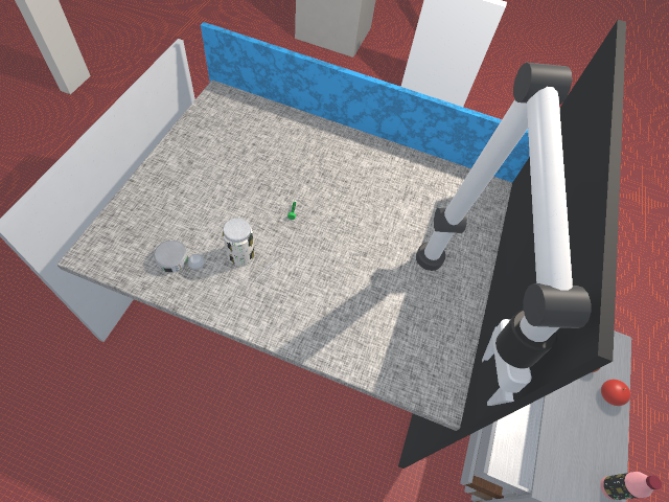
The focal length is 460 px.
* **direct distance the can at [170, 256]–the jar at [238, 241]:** 0.7 feet
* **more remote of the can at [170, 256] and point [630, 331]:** point [630, 331]
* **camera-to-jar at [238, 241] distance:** 3.8 feet
